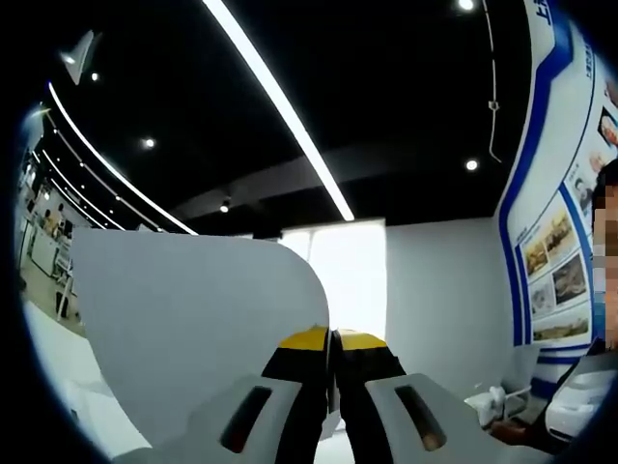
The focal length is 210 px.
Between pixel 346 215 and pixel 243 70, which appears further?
pixel 346 215

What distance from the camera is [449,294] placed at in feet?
6.686

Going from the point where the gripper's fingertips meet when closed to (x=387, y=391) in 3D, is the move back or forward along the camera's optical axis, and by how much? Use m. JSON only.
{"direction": "back", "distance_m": 0.082}

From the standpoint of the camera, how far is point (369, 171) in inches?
91.87

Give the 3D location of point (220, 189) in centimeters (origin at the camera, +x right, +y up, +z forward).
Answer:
(-160.7, 64.0, 273.5)

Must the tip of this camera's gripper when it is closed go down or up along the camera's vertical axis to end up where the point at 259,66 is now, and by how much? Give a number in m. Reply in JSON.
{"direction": "up", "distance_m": 1.173}

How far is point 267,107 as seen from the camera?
163.7cm

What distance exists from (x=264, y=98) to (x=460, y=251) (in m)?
2.856

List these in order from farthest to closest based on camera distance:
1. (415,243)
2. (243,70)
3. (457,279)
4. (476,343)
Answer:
(415,243)
(457,279)
(476,343)
(243,70)

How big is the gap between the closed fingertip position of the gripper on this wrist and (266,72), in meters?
1.515

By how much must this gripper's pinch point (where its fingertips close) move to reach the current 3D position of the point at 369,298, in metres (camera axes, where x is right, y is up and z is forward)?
(0.527, -0.763, 2.273)

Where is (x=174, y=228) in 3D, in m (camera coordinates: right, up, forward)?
(-4.040, 0.098, 4.279)

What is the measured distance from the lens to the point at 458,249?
7.423 ft

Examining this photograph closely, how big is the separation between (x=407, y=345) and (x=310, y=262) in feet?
5.807

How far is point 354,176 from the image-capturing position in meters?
2.434

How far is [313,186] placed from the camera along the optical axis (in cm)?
254.8

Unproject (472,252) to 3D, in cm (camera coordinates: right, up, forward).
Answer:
(190.3, -26.7, 216.0)

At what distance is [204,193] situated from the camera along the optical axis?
283.5 cm

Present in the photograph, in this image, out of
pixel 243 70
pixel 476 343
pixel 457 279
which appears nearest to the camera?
pixel 243 70

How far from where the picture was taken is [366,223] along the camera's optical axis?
297.3cm

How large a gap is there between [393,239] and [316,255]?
1137 millimetres

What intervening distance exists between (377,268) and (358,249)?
1.268 feet

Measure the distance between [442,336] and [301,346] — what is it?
2.469 m

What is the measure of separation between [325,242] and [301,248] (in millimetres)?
403

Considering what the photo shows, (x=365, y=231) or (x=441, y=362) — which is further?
(x=365, y=231)

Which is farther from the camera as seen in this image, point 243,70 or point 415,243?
point 415,243

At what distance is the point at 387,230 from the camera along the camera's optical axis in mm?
2792
